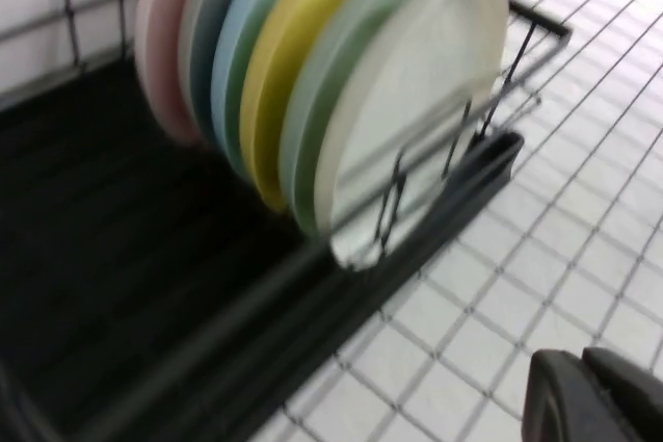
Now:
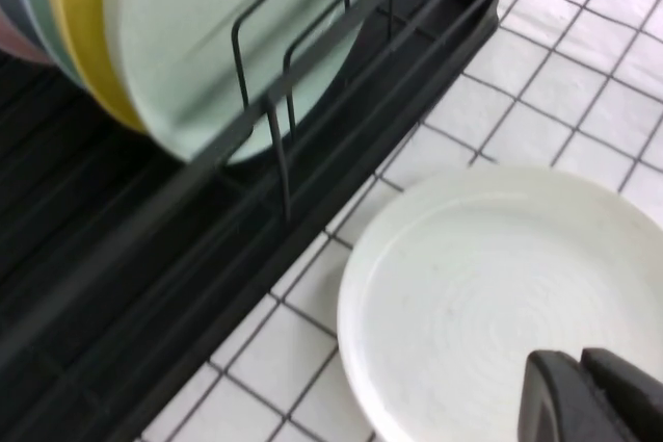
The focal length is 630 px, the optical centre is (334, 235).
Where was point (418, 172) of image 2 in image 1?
[453, 280]
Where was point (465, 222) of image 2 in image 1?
[492, 323]
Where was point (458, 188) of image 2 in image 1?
[488, 296]
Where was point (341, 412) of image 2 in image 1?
out of view
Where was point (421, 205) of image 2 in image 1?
[459, 305]
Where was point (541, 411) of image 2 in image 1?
on the gripper
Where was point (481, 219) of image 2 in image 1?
[504, 323]
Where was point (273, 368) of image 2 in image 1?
[338, 424]
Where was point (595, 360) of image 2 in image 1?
on the gripper
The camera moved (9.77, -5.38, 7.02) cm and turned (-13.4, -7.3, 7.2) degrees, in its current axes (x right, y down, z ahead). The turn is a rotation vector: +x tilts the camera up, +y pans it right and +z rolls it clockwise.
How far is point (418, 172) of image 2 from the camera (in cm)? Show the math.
In image 1: (453, 280)
Lens distortion: small
Without the rotation = (453, 280) rotated by (13.4, 7.3, -7.2) degrees = (537, 109)
Disparity in x = 537 − 418 = 119 px
Pixels from centre = 537 − 334 = 203 px
Depth = (focal length × move right − pixels from centre × move ahead) / disparity = (630 × 9.77 − 203 × 7.02) / 119 = (6155.1 − 1425.06) / 119 = 4730.04 / 119 = 39.7 cm
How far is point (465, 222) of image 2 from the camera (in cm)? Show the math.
In image 1: (492, 323)
Lens distortion: small
Without the rotation = (492, 323) rotated by (13.4, 7.3, -7.2) degrees = (581, 149)
Disparity in x = 581 − 465 = 116 px
Pixels from centre = 581 − 334 = 247 px
Depth = (focal length × move right − pixels from centre × move ahead) / disparity = (630 × 9.77 − 247 × 7.02) / 116 = (6155.1 − 1733.94) / 116 = 4421.16 / 116 = 38.1 cm
